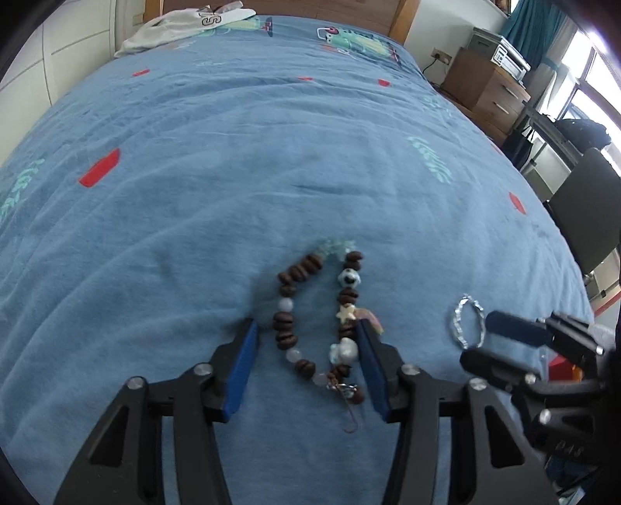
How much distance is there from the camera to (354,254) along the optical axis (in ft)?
0.433

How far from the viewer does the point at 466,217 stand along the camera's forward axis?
0.641 feet

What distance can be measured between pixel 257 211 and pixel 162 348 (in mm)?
93

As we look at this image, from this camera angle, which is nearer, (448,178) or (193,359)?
(193,359)

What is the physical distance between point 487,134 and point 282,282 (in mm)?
1875

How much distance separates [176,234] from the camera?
119 mm

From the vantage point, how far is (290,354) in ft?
0.340

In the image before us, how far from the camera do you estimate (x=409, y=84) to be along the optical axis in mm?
512

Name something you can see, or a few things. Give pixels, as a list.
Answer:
- brown-beaded bracelet (318, 314)

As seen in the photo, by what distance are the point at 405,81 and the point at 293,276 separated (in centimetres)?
75.1

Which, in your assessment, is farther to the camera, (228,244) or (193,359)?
(228,244)

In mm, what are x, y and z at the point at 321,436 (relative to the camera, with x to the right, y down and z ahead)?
(6, 80, 87)

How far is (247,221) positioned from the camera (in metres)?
0.134

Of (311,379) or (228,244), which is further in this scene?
(228,244)

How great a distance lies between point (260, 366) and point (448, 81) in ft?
6.557

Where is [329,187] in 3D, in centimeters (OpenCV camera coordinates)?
(1.5, -5.2, 16.2)

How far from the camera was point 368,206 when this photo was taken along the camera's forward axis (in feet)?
0.530

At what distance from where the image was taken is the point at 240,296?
11.2cm
